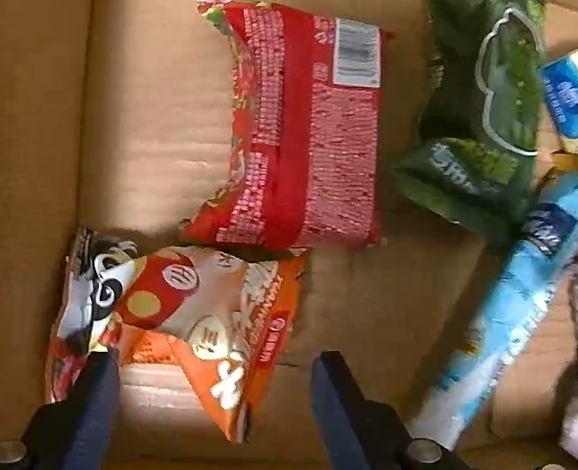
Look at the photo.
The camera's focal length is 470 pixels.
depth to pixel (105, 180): 18.5 centimetres
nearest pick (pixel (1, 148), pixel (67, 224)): pixel (1, 148)
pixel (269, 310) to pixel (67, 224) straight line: 8.8 centimetres
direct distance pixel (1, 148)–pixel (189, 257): 7.5 centimetres
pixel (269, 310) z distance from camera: 16.7 centimetres
